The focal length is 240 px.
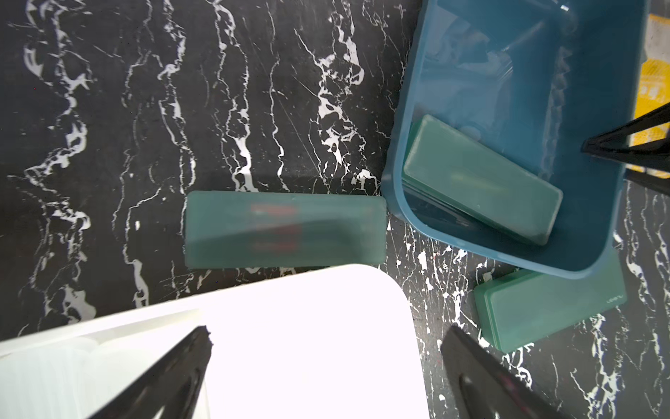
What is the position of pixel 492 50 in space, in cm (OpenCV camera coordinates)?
(20.1, -19.0, 30.6)

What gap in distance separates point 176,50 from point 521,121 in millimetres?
412

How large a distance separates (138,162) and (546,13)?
519 millimetres

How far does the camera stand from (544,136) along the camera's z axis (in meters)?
0.317

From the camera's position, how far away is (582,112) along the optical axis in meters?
0.296

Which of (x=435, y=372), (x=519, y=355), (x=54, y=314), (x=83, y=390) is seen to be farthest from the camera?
(x=519, y=355)

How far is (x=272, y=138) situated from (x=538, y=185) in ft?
1.003

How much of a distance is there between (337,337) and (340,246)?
88mm

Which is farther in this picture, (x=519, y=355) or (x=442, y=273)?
(x=519, y=355)

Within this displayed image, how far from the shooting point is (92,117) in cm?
22.1

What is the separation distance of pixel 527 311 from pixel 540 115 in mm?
231

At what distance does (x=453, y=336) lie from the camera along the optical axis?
0.321ft

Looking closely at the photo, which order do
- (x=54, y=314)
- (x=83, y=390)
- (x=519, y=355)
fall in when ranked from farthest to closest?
(x=519, y=355)
(x=54, y=314)
(x=83, y=390)

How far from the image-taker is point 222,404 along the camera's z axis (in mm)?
226

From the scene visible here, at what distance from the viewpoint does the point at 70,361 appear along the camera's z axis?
175mm

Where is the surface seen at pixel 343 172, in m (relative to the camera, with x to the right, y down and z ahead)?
(0.009, -0.040, 0.272)

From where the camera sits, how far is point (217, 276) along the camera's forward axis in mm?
246

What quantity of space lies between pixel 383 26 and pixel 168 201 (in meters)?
0.302

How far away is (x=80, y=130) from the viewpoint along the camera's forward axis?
0.219 meters

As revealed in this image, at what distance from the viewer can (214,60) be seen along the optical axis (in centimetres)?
24.4

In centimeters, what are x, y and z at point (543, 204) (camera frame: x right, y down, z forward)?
(24.0, -0.6, 28.3)

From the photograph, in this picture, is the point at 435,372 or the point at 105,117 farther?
the point at 435,372

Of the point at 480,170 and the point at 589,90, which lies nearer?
the point at 480,170
